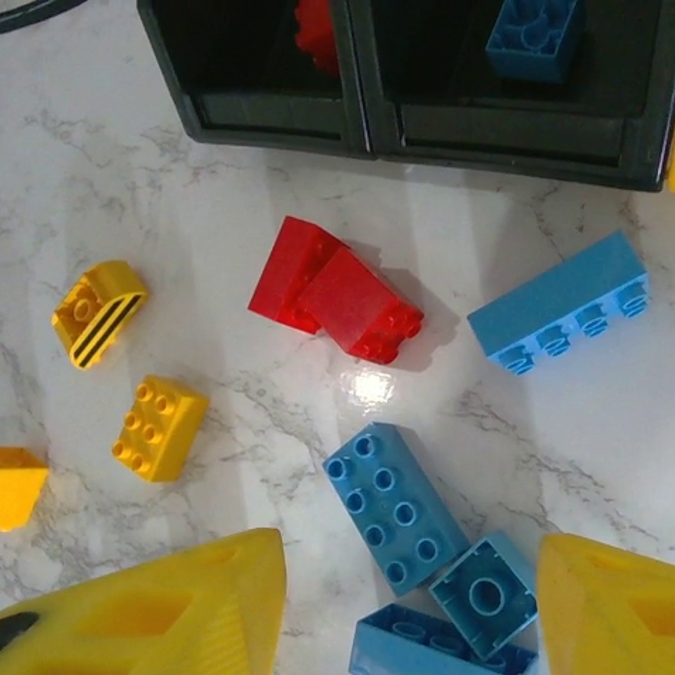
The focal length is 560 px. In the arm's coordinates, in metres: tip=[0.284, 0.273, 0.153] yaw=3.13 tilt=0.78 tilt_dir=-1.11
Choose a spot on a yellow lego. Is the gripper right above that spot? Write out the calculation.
Yellow lego: at (0, 481)
Spot straight below the gripper: (560, 518)
Offset right in the picture ≈ -0.308 m
Offset up in the picture ≈ 0.012 m
Picture right, in the arm's axes = (cos(yaw), sin(yaw)) = (cos(3.13), sin(3.13)) = (-1.000, 0.012)
Picture up, in the arm's axes = (-sin(yaw), cos(yaw)) = (-0.012, -1.000)
Move = offset right × picture right + offset up × picture up = -0.308 × (-1.000, 0.012) + 0.012 × (-0.012, -1.000) = (0.308, -0.016) m
Target = tip + move = (0.284, 0.273) + (0.308, -0.016) = (0.592, 0.257) m
Distance to move = √(0.308² + (-0.016)²) = 0.308 m
Lined up (within 0.02 m)? 0.308 ≥ 0.02, so no
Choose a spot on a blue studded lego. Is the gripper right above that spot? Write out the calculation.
Blue studded lego: at (406, 525)
Spot straight below the gripper: (560, 518)
Offset right in the picture ≈ -0.054 m
Offset up in the picture ≈ -0.003 m
Picture right, in the arm's axes = (cos(yaw), sin(yaw)) = (cos(3.13), sin(3.13)) = (-1.000, 0.012)
Picture up, in the arm's axes = (-sin(yaw), cos(yaw)) = (-0.012, -1.000)
Move = offset right × picture right + offset up × picture up = -0.054 × (-1.000, 0.012) + (-0.003) × (-0.012, -1.000) = (0.054, 0.002) m
Target = tip + move = (0.284, 0.273) + (0.054, 0.002) = (0.338, 0.275) m
Distance to move = √(0.054² + 0.002²) = 0.054 m
Lined up (within 0.02 m)? 0.054 ≥ 0.02, so no
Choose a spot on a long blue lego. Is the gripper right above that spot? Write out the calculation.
Long blue lego: at (599, 284)
Spot straight below the gripper: (560, 518)
Offset right in the picture ≈ 0.025 m
Offset up in the picture ≈ 0.080 m
Picture right, in the arm's axes = (cos(yaw), sin(yaw)) = (cos(3.13), sin(3.13)) = (-1.000, 0.012)
Picture up, in the arm's axes = (-sin(yaw), cos(yaw)) = (-0.012, -1.000)
Move = offset right × picture right + offset up × picture up = 0.025 × (-1.000, 0.012) + 0.080 × (-0.012, -1.000) = (-0.026, -0.080) m
Target = tip + move = (0.284, 0.273) + (-0.026, -0.080) = (0.258, 0.193) m
Distance to move = √((-0.026)² + (-0.080)²) = 0.084 m
Lined up (within 0.02 m)? 0.084 ≥ 0.02, so no
